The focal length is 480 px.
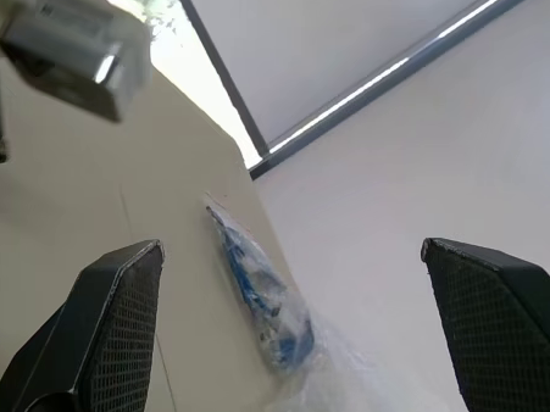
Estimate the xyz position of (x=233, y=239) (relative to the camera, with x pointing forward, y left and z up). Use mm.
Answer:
(540, 47, -38)

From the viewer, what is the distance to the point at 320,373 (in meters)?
0.52

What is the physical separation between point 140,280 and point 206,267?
0.42m

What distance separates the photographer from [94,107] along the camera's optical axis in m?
0.14

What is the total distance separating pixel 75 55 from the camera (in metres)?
0.13

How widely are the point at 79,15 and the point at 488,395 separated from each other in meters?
0.13

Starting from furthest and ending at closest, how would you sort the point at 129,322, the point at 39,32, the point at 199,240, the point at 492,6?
the point at 492,6
the point at 199,240
the point at 39,32
the point at 129,322

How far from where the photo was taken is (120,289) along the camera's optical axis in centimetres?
7.2

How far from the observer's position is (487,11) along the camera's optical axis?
1.05 metres

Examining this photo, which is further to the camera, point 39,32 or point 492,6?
point 492,6

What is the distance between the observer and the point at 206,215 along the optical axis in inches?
22.43

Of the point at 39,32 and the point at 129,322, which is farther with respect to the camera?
the point at 39,32

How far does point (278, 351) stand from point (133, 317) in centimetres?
44.0

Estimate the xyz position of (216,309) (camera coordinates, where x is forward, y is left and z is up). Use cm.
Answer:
(46.8, 5.8, -10.2)

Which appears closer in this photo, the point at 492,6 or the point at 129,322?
the point at 129,322

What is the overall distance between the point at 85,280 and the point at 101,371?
1.6 cm

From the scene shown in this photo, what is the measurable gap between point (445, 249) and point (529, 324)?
26mm

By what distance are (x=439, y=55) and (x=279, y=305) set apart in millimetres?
757

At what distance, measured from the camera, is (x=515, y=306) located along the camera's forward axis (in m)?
0.07

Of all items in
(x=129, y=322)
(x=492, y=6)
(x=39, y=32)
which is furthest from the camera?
(x=492, y=6)

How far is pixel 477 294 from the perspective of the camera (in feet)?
0.27

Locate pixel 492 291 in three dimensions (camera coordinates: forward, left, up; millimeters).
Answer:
(79, -34, -14)

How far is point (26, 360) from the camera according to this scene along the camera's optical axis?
59mm
